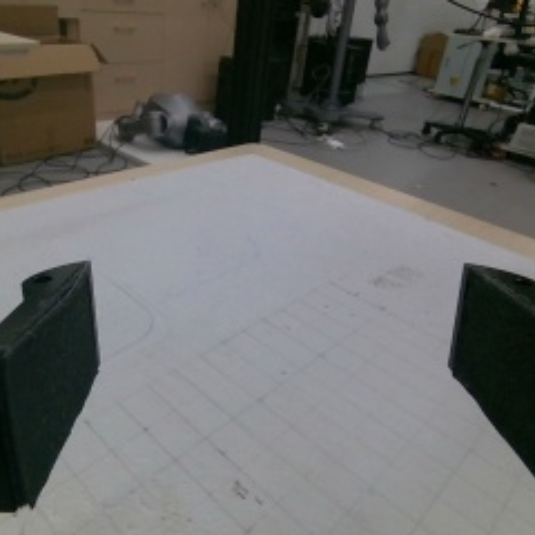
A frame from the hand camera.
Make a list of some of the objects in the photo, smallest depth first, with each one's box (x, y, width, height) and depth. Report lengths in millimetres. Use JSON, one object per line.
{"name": "beige drawer cabinet", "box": [78, 0, 158, 118], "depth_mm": 2910}
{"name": "brown cardboard box", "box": [415, 33, 33, 45], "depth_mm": 5404}

